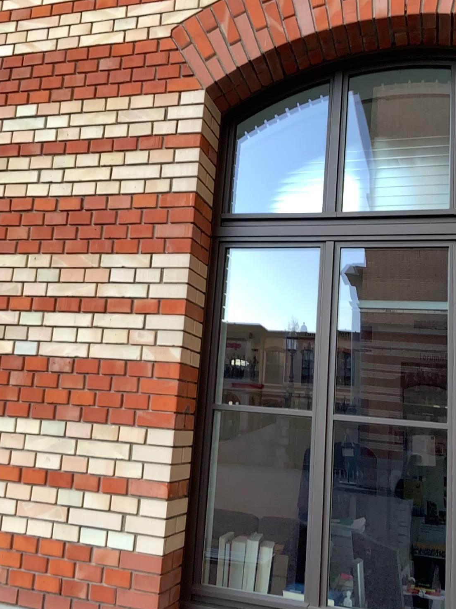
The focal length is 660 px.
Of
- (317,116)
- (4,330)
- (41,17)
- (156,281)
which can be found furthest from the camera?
(317,116)

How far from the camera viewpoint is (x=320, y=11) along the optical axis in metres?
2.94

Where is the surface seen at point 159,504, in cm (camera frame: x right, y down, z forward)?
(-29, 84, 280)

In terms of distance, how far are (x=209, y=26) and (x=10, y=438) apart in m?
2.14

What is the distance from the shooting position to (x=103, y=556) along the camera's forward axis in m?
2.76

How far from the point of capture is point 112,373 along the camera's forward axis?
115 inches

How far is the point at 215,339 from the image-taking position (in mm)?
3245

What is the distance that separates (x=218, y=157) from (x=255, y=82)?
0.42m

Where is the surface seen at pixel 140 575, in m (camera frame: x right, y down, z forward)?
(-0.36, 1.10, 2.72)

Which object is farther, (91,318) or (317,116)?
(317,116)

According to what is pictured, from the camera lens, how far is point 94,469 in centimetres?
285

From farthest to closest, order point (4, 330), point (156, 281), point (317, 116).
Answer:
point (317, 116) → point (4, 330) → point (156, 281)

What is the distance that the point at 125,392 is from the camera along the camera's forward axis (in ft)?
9.45

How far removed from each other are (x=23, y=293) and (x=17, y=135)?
33.0 inches

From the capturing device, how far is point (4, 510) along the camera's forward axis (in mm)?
2935

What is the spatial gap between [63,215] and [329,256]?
128cm

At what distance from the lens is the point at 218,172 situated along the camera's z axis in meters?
3.16

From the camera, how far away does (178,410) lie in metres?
2.83

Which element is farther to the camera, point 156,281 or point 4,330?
point 4,330

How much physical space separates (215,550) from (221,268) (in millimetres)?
1375

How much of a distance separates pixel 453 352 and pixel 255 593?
1441 millimetres

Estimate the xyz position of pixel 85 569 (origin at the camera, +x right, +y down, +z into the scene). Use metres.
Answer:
(-0.60, 1.10, 2.77)
